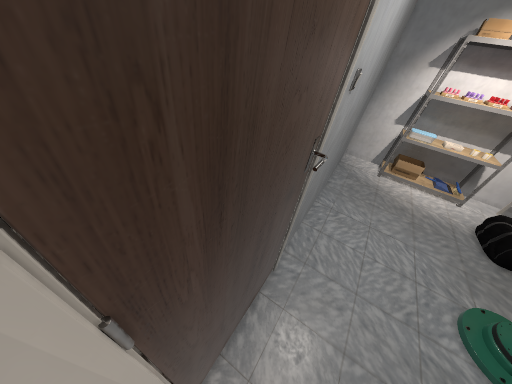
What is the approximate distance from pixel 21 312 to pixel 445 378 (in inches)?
71.84

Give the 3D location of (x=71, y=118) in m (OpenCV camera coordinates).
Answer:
(-0.105, -0.042, 0.109)

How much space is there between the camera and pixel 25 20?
0.272 ft

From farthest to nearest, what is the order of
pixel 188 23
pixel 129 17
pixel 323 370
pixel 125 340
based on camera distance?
pixel 323 370 > pixel 125 340 > pixel 188 23 > pixel 129 17

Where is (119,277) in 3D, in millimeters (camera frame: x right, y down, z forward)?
(-137, 86, 192)

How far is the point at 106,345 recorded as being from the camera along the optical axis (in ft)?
0.657

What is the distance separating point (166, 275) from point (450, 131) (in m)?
3.494

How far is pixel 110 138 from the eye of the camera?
0.429ft

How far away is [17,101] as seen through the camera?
9.0cm

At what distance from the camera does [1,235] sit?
10.4 cm

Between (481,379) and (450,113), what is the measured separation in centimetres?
263.8

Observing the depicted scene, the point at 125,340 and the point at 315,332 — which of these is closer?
the point at 125,340

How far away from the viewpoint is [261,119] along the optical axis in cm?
29.6

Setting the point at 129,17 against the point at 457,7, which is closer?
the point at 129,17

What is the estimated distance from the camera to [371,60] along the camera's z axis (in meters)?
1.067

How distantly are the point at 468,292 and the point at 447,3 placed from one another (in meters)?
2.807

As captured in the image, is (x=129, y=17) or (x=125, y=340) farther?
(x=125, y=340)

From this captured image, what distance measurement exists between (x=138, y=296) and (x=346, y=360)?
1351 millimetres

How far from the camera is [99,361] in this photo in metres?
0.199

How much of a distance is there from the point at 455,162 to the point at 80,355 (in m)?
3.722

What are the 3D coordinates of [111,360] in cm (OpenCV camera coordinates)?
(-16.4, 19.1, 21.7)

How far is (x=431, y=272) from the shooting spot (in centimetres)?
161.2

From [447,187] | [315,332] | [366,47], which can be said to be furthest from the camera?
[447,187]
